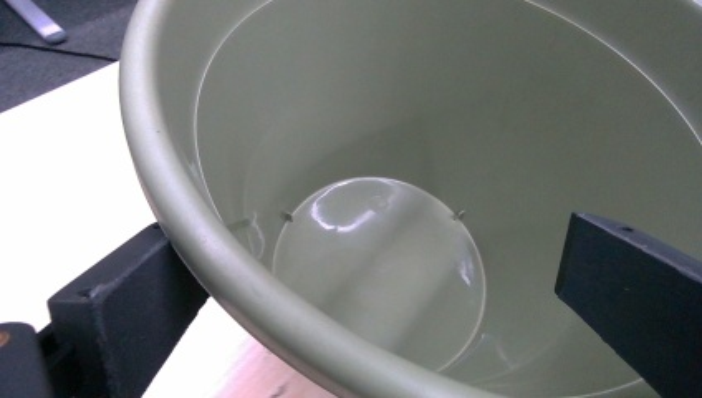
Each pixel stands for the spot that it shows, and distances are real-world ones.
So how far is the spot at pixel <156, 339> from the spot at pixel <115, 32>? approximately 172 centimetres
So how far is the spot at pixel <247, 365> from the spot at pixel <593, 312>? approximately 21 centimetres
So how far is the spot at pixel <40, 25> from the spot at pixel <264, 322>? approximately 183 centimetres
